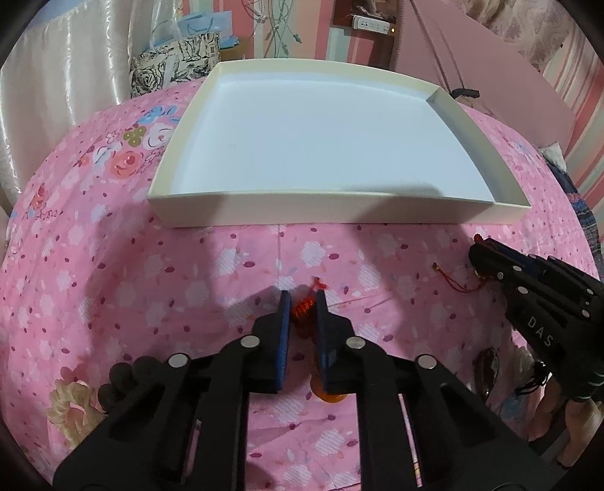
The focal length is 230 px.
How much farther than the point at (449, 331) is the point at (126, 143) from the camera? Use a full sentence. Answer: The camera's distance to the point at (126, 143) is greater than its distance to the point at (449, 331) by 1.5in.
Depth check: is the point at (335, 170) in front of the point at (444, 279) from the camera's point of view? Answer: no
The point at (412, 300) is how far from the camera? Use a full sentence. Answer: The camera sees the point at (412, 300) at a depth of 5.3in.
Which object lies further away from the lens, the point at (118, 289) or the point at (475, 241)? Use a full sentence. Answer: Given the point at (118, 289) and the point at (475, 241), the farther one from the lens is the point at (475, 241).
